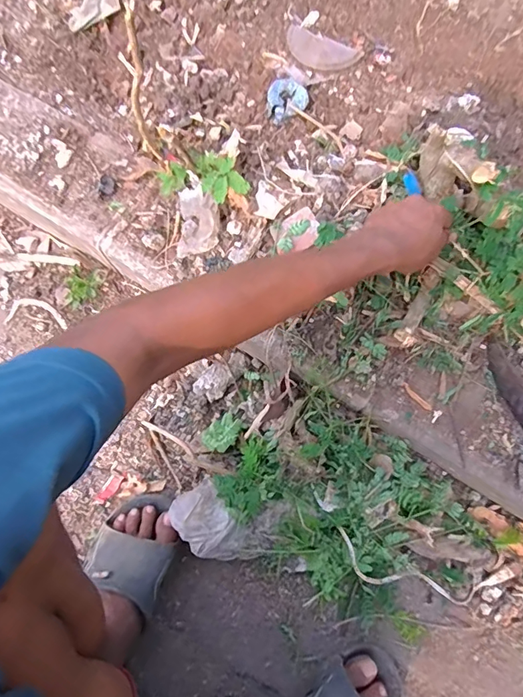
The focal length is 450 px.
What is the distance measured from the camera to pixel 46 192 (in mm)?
645

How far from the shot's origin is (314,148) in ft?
2.06

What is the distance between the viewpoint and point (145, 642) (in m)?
0.58

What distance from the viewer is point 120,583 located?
1.792ft

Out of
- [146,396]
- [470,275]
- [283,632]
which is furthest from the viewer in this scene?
[146,396]

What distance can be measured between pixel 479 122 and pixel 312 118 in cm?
23.8

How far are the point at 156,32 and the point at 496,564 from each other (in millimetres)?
933

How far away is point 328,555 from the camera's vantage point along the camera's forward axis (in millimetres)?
576

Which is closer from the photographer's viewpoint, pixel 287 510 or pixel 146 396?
pixel 287 510

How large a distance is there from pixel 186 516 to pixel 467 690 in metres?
0.41

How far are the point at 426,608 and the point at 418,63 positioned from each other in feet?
2.53

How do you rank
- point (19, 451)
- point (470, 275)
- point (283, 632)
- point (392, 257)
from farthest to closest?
point (283, 632) → point (470, 275) → point (392, 257) → point (19, 451)

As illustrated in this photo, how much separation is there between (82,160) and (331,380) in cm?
47.4

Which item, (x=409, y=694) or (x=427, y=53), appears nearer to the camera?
(x=409, y=694)

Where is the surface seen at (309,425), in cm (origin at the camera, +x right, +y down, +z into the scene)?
(6.0, 9.7, 56.8)

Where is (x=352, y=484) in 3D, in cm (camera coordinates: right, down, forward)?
(11.6, 17.4, 57.8)

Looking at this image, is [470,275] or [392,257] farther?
[470,275]

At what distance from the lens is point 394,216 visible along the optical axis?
460 millimetres

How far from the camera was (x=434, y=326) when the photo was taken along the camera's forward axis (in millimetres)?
547

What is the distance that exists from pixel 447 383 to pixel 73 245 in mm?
586

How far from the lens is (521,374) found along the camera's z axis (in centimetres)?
54.6

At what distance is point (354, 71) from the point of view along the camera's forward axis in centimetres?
67.0

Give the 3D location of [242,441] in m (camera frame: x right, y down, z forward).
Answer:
(-0.026, 0.126, 0.611)
